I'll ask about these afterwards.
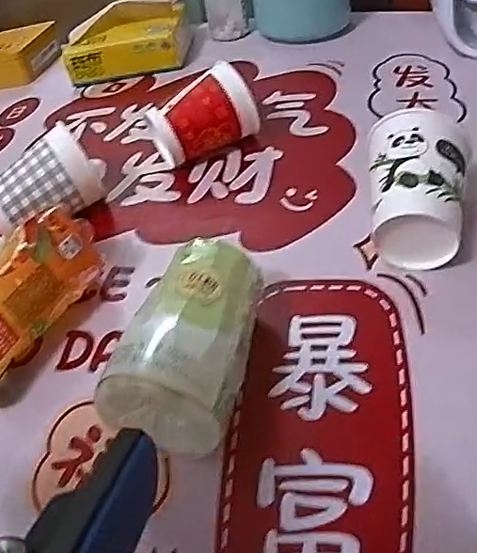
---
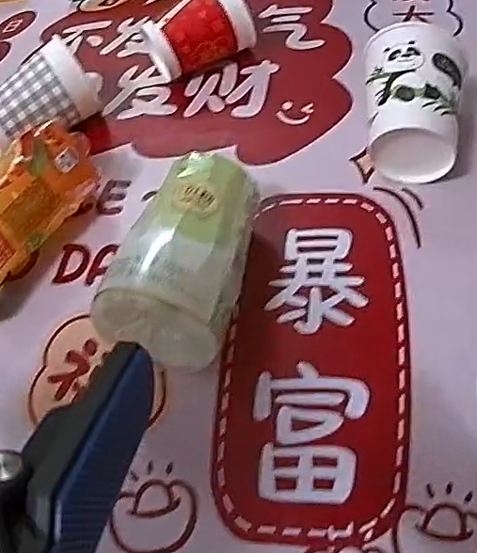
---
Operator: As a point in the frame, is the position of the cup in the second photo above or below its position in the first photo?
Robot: above
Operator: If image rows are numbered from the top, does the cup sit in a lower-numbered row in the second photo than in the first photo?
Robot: yes
